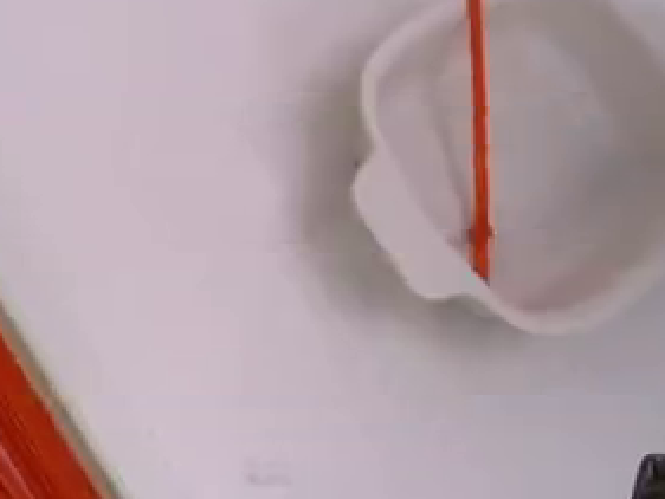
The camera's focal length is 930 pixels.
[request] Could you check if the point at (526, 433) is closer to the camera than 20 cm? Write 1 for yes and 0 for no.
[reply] 0
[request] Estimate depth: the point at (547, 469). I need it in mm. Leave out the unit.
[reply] 396
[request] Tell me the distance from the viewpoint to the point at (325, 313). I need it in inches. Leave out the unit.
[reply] 14.6
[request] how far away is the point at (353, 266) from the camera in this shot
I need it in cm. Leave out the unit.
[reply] 38.5
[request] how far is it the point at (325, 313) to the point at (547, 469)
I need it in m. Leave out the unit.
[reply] 0.114
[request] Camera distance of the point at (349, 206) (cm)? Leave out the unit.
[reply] 39.4
